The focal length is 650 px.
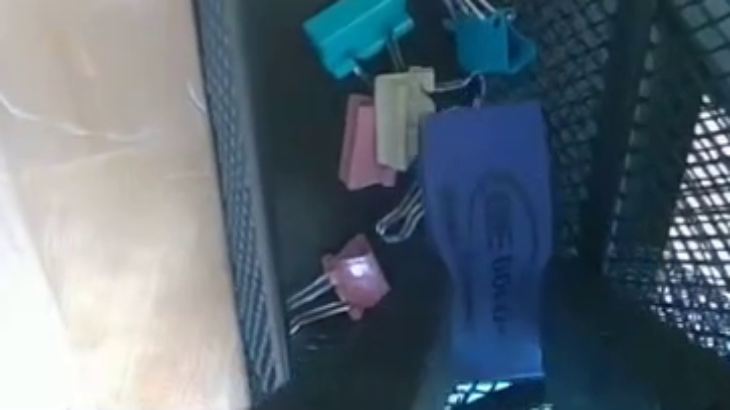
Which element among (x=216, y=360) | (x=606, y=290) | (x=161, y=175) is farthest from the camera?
(x=216, y=360)

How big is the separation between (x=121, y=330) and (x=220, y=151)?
0.038 meters

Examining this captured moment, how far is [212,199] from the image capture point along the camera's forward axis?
11.8cm

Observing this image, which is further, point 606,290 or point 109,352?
point 109,352

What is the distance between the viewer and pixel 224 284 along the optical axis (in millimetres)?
127

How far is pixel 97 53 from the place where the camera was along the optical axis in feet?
0.329

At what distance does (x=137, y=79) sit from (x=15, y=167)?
2.2cm

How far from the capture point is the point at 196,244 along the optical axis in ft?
0.396

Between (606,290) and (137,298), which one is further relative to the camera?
(137,298)

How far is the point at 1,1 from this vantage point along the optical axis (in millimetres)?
93

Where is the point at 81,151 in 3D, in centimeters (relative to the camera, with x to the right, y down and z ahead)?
(-4.3, -0.8, 10.6)

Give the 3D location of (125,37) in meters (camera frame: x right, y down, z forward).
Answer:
(-0.035, -0.025, 0.101)

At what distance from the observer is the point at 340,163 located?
0.387 feet

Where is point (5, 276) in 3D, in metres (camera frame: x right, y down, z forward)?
(-0.057, 0.011, 0.110)

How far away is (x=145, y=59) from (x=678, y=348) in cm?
8.5

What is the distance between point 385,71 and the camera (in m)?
0.113

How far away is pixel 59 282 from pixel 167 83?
1.51 inches

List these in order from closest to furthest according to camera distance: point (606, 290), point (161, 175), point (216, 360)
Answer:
point (606, 290) → point (161, 175) → point (216, 360)

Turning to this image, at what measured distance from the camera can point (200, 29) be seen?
0.343 feet

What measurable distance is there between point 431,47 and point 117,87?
51 millimetres

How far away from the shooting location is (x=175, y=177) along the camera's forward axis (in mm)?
114

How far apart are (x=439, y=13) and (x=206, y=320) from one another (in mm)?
72
